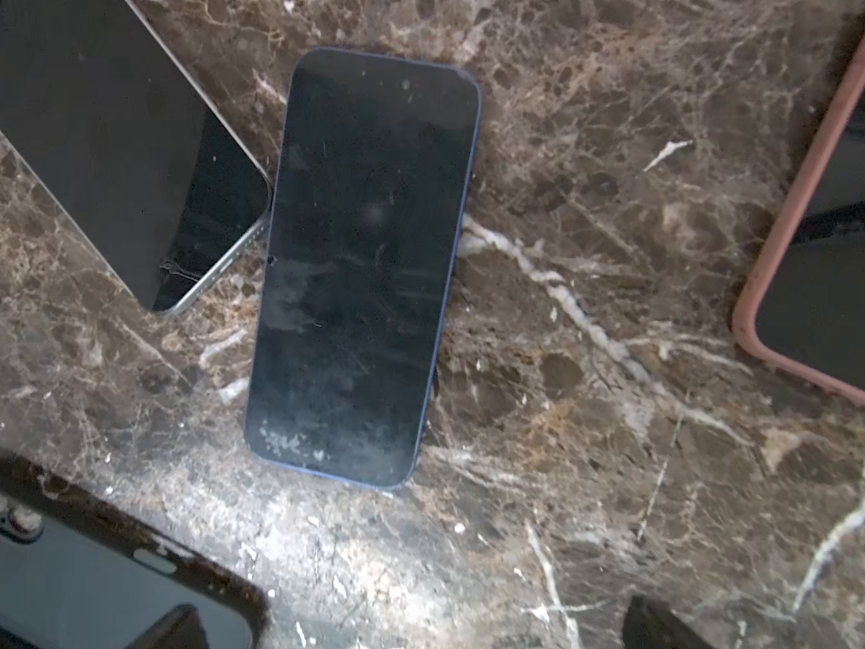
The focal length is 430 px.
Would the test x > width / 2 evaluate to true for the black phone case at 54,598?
no

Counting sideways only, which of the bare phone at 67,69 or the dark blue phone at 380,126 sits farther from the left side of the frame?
the dark blue phone

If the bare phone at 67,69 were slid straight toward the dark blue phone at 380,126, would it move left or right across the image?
right

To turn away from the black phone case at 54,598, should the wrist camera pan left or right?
right

